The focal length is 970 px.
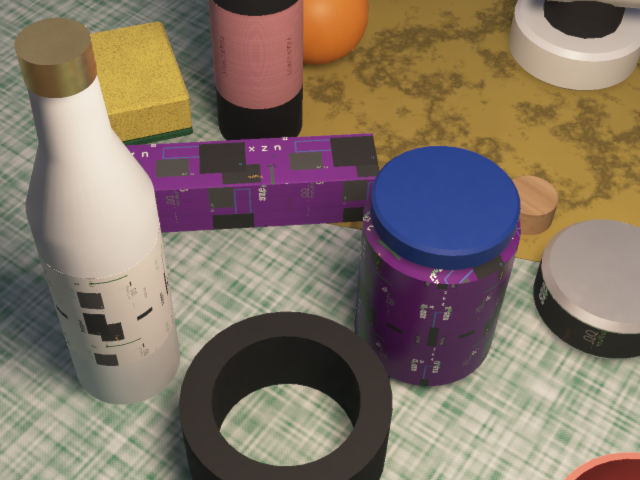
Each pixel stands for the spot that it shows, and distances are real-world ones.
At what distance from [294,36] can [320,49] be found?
85mm

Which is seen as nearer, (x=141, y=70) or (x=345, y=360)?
(x=345, y=360)

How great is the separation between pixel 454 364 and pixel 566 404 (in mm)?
71

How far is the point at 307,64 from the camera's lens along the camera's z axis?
0.738m

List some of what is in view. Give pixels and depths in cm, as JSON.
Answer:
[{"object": "bottle", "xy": [95, 224], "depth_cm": 43.6}, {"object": "cylinder", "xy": [536, 204], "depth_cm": 62.1}]

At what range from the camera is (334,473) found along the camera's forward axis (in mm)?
469

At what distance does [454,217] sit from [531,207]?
0.155m

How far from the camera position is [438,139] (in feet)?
2.257

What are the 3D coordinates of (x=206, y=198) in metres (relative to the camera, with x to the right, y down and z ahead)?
(-0.071, -0.026, 0.605)

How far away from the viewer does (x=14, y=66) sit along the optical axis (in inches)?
28.77

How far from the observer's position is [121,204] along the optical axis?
43.9cm

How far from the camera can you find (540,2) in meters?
0.736

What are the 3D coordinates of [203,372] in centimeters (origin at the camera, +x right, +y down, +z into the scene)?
(-6.0, 6.9, 50.5)

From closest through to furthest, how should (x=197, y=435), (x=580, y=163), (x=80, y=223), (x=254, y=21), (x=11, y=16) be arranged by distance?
(x=80, y=223)
(x=197, y=435)
(x=254, y=21)
(x=580, y=163)
(x=11, y=16)

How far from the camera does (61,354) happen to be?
1.860 feet

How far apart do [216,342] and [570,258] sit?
215mm

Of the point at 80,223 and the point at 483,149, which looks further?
the point at 483,149

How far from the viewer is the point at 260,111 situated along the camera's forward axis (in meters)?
0.647
